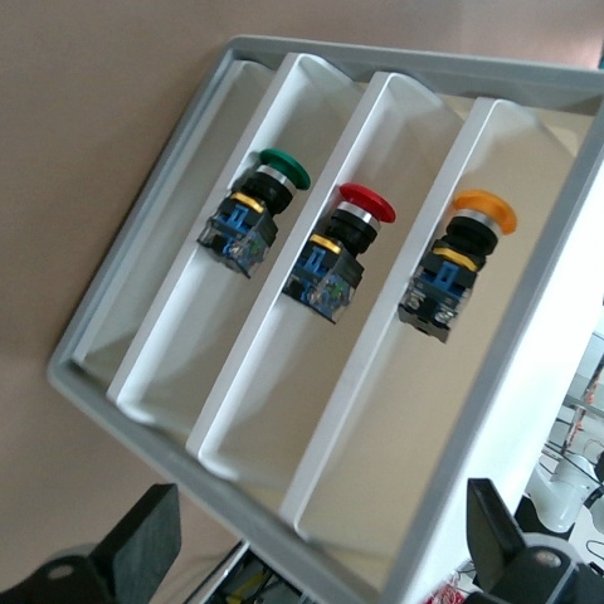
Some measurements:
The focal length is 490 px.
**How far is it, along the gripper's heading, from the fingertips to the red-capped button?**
12.4 centimeters

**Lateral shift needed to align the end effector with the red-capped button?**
right 1.0 centimeters

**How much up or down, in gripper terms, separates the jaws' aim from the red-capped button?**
up 11.6 centimeters

